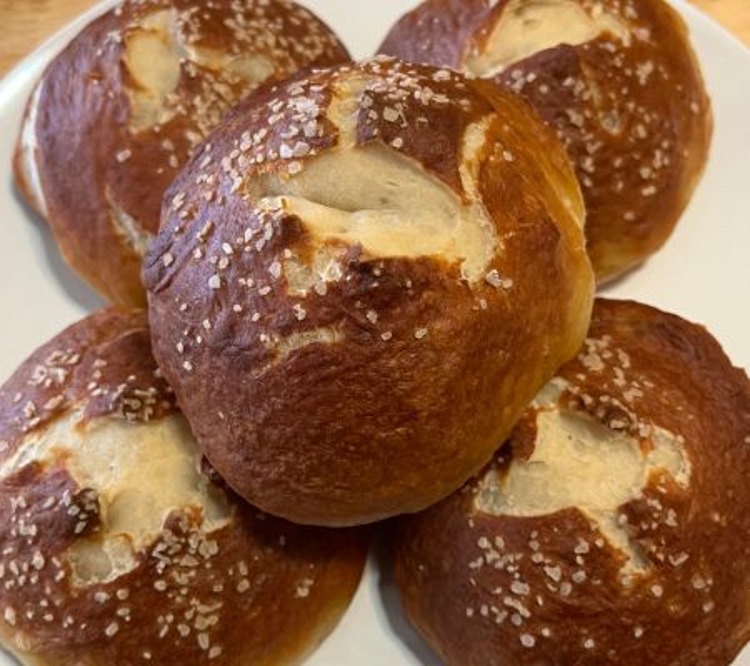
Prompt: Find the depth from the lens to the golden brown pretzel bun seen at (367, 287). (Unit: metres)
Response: Roughly 0.285 m from the viewpoint.

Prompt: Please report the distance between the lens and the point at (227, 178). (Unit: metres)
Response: About 0.305 m from the camera.

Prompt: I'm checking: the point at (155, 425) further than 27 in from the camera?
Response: No.

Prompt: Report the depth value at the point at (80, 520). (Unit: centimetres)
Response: Approximately 31.3 cm.

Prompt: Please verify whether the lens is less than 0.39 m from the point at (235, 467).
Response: Yes.

